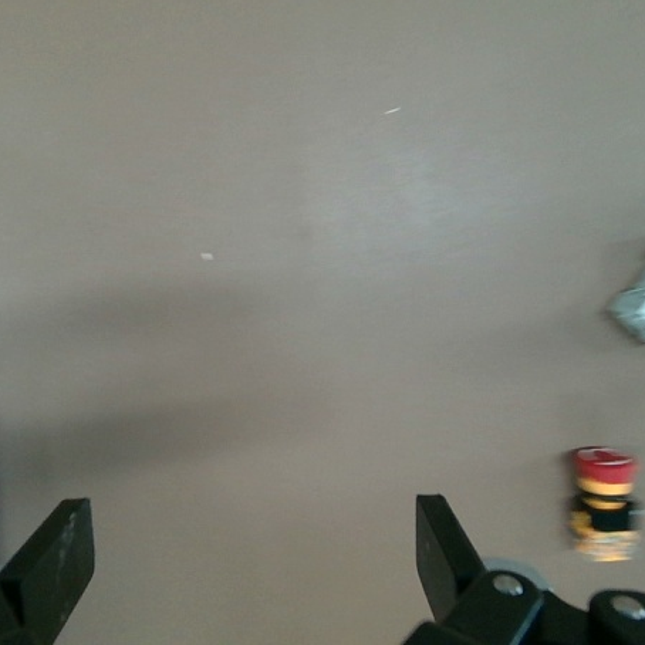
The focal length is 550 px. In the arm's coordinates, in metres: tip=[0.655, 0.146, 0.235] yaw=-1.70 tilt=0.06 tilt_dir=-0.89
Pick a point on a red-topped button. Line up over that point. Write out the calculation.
Red-topped button: at (604, 500)
Where the gripper would land: (258, 365)
Gap right in the image ≈ 0.251 m
Gap up in the image ≈ -0.101 m
Image right, in the arm's axes = (cos(yaw), sin(yaw)) = (cos(-1.70), sin(-1.70)) = (-0.129, -0.992)
Image up, in the arm's axes = (-sin(yaw), cos(yaw)) = (0.992, -0.129)
Move = gap right × image right + gap up × image up = 0.251 × (-0.129, -0.992) + (-0.101) × (0.992, -0.129) = (-0.133, -0.236) m
New position = tip + move = (0.655, 0.146) + (-0.133, -0.236) = (0.522, -0.090) m
Distance to move = √((-0.133)² + (-0.236)²) = 0.271 m
Lined up before the move (within 0.02 m)? 0.271 ≥ 0.02, so no
